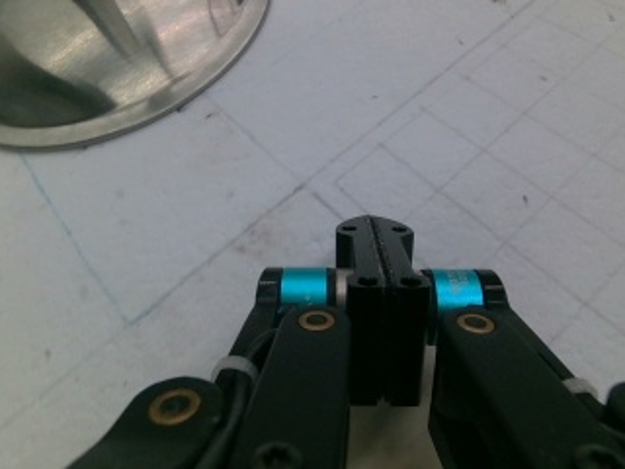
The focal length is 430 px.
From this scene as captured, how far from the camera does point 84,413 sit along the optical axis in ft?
0.35

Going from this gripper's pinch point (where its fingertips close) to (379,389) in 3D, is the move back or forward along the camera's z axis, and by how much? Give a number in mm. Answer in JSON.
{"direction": "back", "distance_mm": 33}

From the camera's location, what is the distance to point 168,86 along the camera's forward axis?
158 millimetres

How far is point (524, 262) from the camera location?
107mm

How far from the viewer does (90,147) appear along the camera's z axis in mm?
154

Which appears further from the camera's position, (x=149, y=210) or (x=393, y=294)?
(x=149, y=210)

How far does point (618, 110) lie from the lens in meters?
0.12

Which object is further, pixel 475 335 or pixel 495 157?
pixel 495 157

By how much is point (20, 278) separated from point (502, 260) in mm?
140

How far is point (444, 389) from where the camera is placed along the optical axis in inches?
2.72

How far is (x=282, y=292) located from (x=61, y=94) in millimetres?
135

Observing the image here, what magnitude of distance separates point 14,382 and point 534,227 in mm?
145

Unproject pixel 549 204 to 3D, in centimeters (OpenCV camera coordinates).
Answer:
(6.5, -0.8, 11.3)

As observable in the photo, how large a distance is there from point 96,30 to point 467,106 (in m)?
0.15

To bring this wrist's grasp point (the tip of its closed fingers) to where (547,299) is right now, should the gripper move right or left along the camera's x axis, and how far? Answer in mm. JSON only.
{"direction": "right", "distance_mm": 43}

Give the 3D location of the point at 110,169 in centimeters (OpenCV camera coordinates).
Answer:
(-6.9, -2.2, 14.7)

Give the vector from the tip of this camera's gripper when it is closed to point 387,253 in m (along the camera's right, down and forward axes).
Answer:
(0.001, -0.004, -0.028)

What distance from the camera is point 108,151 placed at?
0.15m

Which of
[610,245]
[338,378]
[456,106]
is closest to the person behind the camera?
[338,378]

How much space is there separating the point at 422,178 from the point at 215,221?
0.207 ft

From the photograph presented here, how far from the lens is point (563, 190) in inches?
4.50

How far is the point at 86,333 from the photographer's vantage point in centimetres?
11.9

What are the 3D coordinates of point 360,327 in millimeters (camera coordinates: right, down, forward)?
(9, 17, 77)

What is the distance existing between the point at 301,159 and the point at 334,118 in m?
0.02

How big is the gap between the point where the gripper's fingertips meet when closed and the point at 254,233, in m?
0.03

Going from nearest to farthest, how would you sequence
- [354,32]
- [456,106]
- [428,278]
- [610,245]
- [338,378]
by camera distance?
1. [338,378]
2. [428,278]
3. [610,245]
4. [456,106]
5. [354,32]

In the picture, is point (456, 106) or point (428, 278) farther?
point (456, 106)
